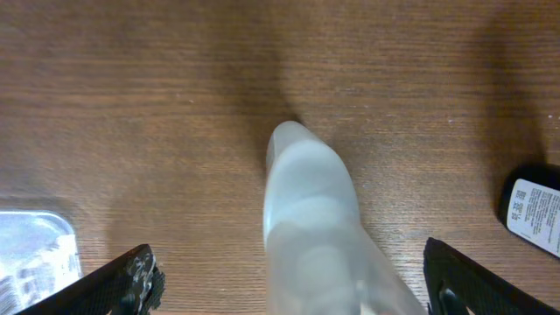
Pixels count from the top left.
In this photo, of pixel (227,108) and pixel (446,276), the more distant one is pixel (227,108).
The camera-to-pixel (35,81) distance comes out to 6.7 inches.
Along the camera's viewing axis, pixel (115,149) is 7.1 inches out.
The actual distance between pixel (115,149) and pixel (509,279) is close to 11.4 inches.
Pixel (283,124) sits 6.9 inches from the camera.
